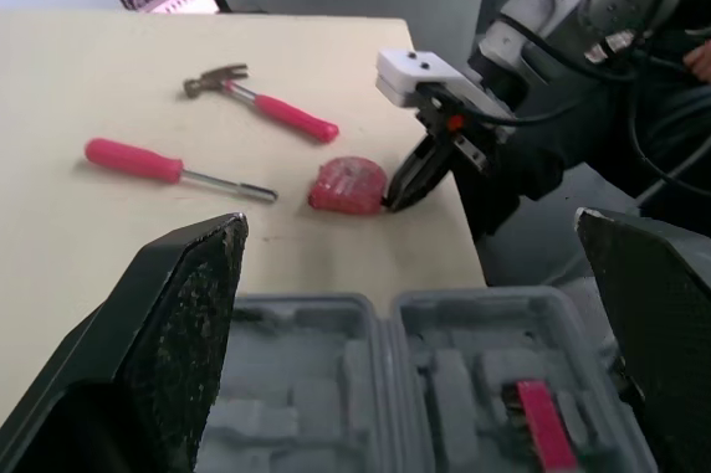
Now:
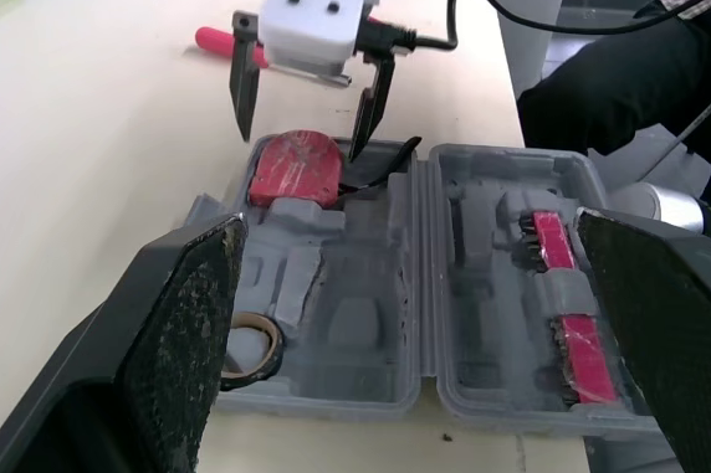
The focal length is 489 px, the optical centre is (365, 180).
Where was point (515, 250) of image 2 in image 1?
[502, 437]
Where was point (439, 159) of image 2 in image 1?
[401, 315]
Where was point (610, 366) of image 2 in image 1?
out of view
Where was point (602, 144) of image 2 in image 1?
[533, 190]
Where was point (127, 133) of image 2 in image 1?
[4, 307]
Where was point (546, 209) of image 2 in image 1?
[530, 376]
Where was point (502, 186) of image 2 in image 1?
[474, 337]
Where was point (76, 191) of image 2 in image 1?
out of view
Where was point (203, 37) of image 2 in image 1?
[95, 152]
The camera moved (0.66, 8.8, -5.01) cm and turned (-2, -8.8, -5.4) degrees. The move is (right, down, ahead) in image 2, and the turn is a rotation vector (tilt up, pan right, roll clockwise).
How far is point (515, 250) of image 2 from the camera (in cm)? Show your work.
In image 1: (502, 437)
Lens distortion: small
Corrected for the turn = (502, 437) rotated by (2, 8.8, 5.4) degrees = (558, 444)
Parallax in y = 444 - 250 = 194 px
Pixels from centre = 444 - 180 = 264 px
Depth = (focal length * move down - pixels from centre * move ahead) / parallax = (489 * 8.8 - 264 * (-5.01)) / 194 = (4303.2 - (-1322.64)) / 194 = 5625.84 / 194 = 29.0 cm
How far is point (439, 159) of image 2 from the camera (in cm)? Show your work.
In image 1: (401, 315)
Lens distortion: small
Corrected for the turn = (401, 315) rotated by (2, 8.8, 5.4) degrees = (465, 306)
Parallax in y = 306 - 159 = 147 px
Pixels from centre = 306 - 180 = 126 px
Depth = (focal length * move down - pixels from centre * move ahead) / parallax = (489 * 8.8 - 126 * (-5.01)) / 147 = (4303.2 - (-631.26)) / 147 = 4934.46 / 147 = 33.6 cm
